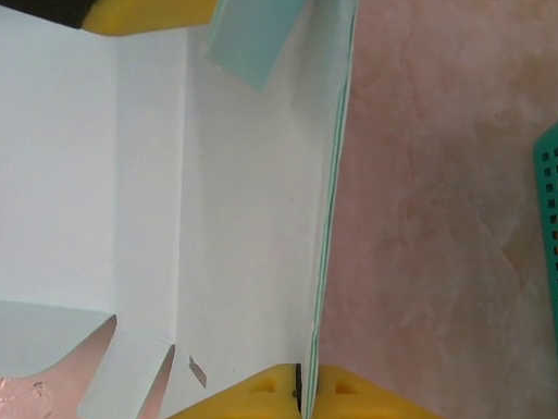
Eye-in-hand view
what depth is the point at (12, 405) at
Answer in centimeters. 23
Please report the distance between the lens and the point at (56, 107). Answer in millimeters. 219
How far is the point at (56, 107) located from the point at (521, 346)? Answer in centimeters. 32
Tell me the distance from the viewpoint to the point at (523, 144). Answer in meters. 0.30
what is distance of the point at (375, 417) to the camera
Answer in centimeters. 7
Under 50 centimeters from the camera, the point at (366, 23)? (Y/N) Y
